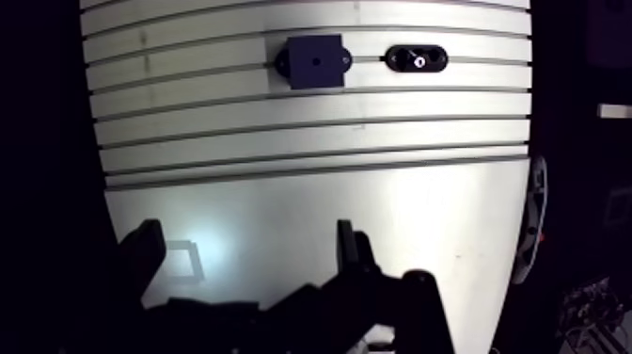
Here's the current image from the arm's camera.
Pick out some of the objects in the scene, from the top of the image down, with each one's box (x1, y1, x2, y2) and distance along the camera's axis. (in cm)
1. dark purple square block: [287, 35, 345, 89], 47.8 cm
2. black oval plastic part: [384, 45, 449, 72], 52.5 cm
3. black oval plastic part: [274, 48, 353, 78], 52.5 cm
4. gray curved plastic part: [512, 156, 548, 284], 60.1 cm

